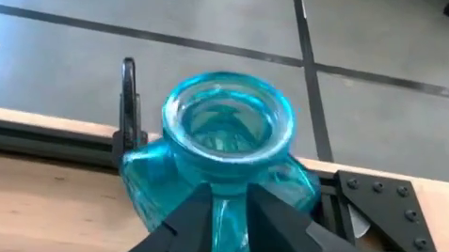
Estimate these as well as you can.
Query: If this were one lens of a stereo pair, which would show the larger disparity between left and right images: the black frame rail at pixel column 6, row 137 or the teal vase at pixel column 216, row 165?
Result: the teal vase
Query: In a list sorted by decreasing x-coordinate, would an object exactly at the image centre come before or after the black frame rail at pixel column 6, row 137?
Result: before
Query: Which side of the black frame rail at pixel column 6, row 137 would you tap to send it away from the middle of the picture, left or right?
Result: right
Query: Which would a tape measure from the camera show a smaller reading for, the teal vase at pixel column 216, row 165 or the black frame rail at pixel column 6, row 137?
Result: the teal vase
